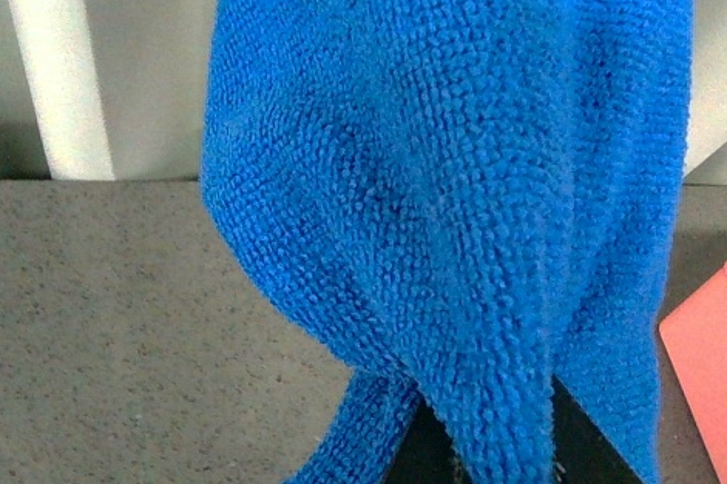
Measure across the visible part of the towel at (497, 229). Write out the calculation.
Physical size ≈ 8.9 cm
Edges: (219, 229), (673, 229)
Size in pixels = 673 - 219 = 454 px
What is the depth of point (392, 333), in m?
0.086
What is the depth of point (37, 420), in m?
0.317
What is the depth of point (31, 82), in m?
0.339
